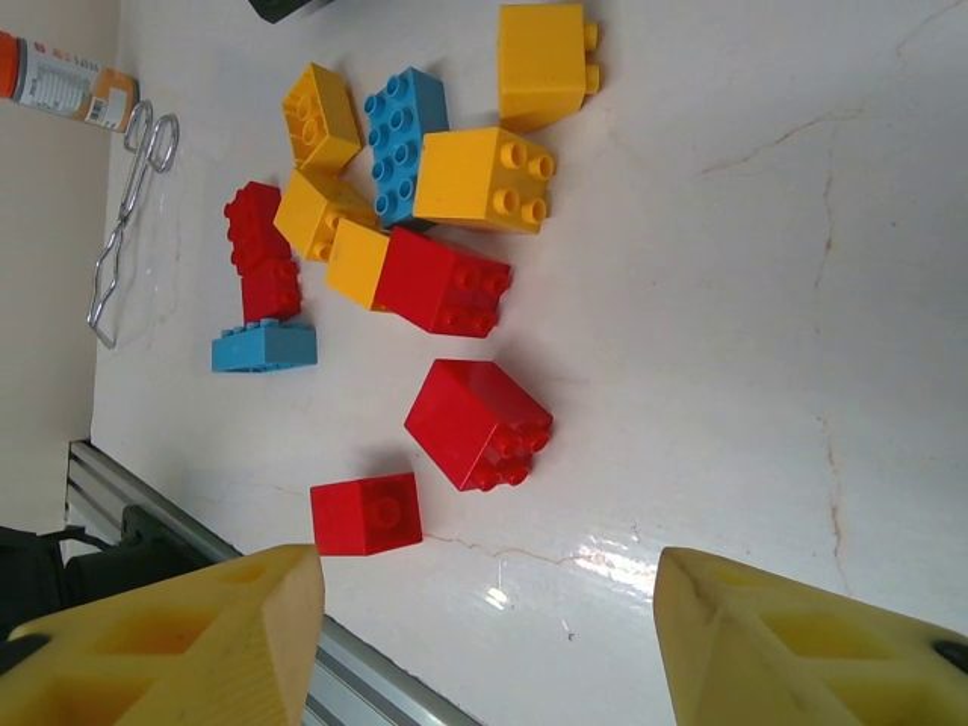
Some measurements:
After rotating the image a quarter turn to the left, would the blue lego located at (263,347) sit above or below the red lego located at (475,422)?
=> below
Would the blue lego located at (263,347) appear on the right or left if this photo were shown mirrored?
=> right
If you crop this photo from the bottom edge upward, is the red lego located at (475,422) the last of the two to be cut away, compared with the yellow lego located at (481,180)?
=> no
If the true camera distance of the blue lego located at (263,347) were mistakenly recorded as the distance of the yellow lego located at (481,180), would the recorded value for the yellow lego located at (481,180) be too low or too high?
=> too high
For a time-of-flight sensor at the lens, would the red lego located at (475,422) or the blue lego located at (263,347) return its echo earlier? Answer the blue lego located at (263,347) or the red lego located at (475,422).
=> the red lego
